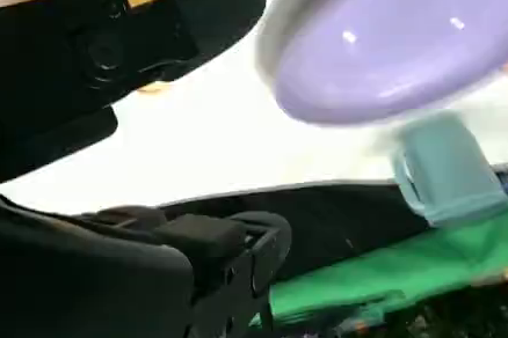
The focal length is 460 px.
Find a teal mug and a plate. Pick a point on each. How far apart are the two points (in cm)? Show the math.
Teal mug: pixel (445, 171), depth ≈ 44.9 cm
Plate: pixel (411, 30), depth ≈ 31.5 cm
Offset in the image plane ≈ 14.3 cm
Depth offset = 44.9 − 31.5 = 13.4 cm
Distance = √(offset in the image plane² + depth offset²) = √(14.3² + 13.4²) = 19.6 cm
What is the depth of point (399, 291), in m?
1.02
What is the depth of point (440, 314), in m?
4.05
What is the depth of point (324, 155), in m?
0.51
